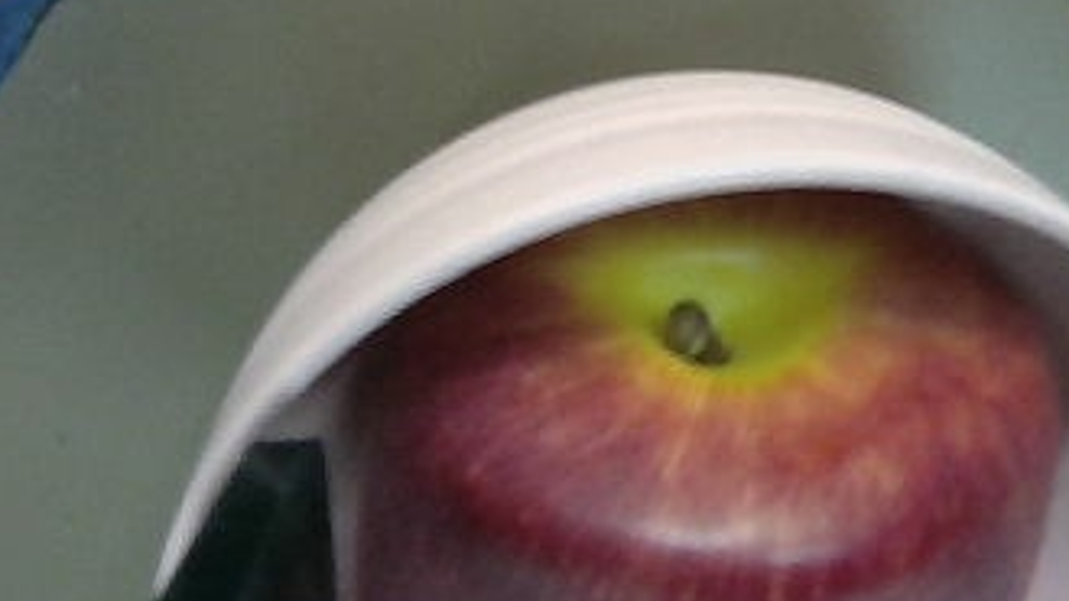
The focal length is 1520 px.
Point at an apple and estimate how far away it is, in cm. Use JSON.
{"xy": [703, 466], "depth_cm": 14.5}
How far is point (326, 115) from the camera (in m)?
0.186
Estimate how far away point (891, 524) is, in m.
0.147
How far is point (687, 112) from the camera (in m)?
0.161
